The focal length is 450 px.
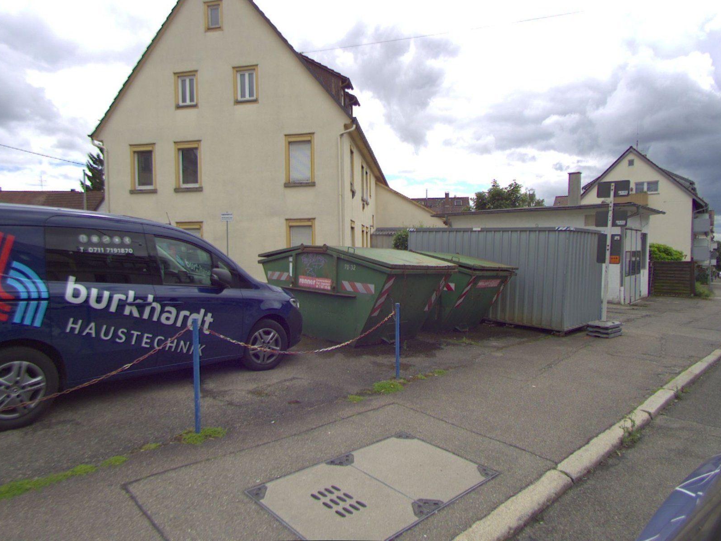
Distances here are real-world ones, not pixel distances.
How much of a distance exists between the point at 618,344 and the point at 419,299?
3.81 metres

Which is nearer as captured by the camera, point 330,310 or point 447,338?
point 330,310

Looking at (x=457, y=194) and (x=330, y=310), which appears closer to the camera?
(x=330, y=310)

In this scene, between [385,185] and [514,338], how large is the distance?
21.3 metres

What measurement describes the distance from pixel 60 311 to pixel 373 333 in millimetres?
4574

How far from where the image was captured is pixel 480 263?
8258 millimetres

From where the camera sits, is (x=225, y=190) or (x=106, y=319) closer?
(x=106, y=319)

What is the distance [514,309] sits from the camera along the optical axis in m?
10.0

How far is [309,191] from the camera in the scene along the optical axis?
54.9 feet

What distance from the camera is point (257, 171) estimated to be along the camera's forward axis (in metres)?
16.9

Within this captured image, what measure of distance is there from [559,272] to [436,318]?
275 cm

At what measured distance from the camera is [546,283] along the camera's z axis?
9564mm

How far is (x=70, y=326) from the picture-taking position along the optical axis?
3.69 metres

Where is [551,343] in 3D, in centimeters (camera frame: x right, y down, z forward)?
(334, 123, 813)

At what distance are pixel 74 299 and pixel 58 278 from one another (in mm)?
212

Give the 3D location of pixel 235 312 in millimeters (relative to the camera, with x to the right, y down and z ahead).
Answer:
(-1445, 463, 5097)

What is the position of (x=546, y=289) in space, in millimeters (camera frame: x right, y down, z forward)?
(3849, 377, 9588)

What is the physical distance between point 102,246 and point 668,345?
31.5 ft

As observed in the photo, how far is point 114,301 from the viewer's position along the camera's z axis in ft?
13.0

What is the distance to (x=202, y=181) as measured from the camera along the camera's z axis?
17265 millimetres

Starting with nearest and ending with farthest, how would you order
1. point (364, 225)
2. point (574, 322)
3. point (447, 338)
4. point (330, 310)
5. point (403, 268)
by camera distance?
point (403, 268)
point (330, 310)
point (447, 338)
point (574, 322)
point (364, 225)

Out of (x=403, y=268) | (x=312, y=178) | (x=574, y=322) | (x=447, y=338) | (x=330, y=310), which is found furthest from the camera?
(x=312, y=178)

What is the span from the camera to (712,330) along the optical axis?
36.6 feet
